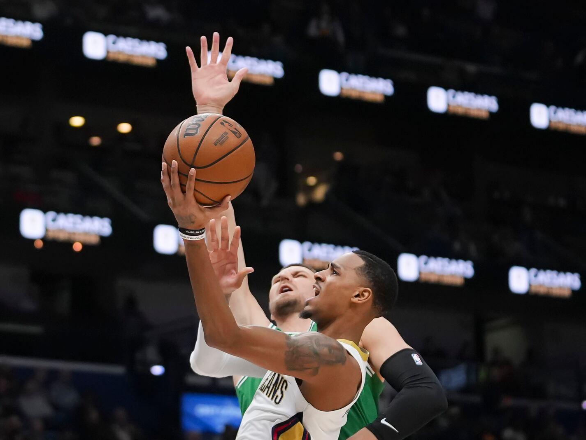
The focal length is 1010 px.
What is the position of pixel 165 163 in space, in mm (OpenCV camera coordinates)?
(-407, -179, 3218)

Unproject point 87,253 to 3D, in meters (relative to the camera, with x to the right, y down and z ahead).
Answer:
(-2.82, 0.46, 13.89)

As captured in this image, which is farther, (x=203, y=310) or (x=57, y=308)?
(x=57, y=308)

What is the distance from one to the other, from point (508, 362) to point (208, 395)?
176 inches

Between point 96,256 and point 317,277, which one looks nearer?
point 317,277

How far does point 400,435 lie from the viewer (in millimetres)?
3784

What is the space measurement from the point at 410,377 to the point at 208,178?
122 cm

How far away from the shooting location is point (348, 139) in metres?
17.9

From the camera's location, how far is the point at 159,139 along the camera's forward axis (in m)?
15.2

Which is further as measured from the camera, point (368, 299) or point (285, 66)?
point (285, 66)

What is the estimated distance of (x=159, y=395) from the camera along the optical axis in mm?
12630

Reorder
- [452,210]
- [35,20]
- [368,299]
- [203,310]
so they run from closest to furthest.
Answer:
[203,310] < [368,299] < [35,20] < [452,210]

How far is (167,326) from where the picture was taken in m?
13.3

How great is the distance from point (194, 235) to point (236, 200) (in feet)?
31.6

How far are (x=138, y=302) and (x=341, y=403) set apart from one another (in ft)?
40.0

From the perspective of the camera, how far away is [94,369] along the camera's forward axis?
41.5ft

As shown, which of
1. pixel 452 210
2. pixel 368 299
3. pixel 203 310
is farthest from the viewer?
pixel 452 210

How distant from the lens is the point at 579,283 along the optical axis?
1434 cm

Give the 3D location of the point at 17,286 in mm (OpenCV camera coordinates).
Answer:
(-3971, 951, 14543)

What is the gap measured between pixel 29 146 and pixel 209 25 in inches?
114

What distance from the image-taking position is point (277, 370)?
328cm

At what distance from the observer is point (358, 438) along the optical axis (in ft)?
12.1

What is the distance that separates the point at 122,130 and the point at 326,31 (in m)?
3.45
